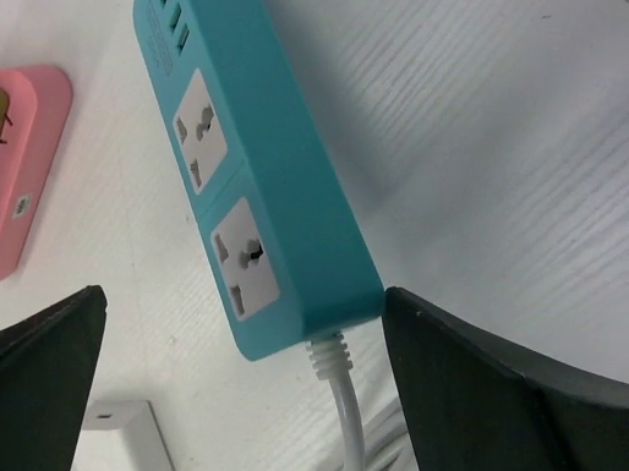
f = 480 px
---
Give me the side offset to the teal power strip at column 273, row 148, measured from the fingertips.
Right 0.9cm
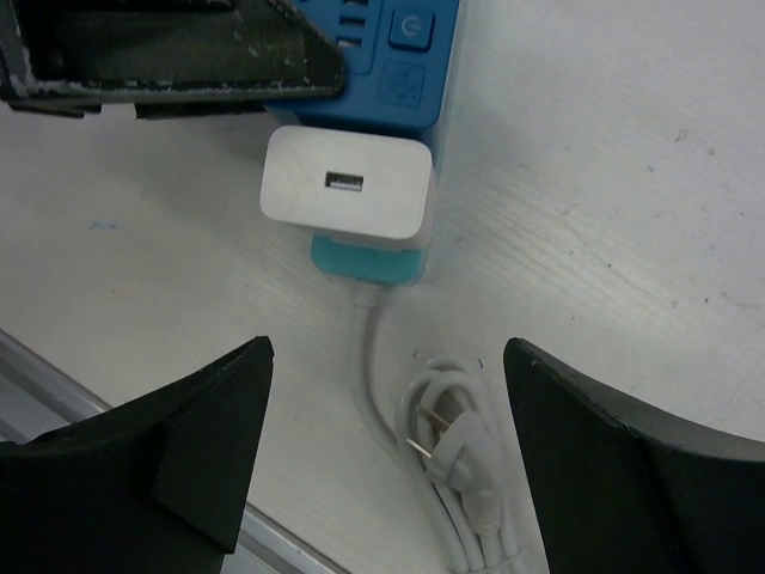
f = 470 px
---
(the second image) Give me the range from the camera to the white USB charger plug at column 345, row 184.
14.9cm
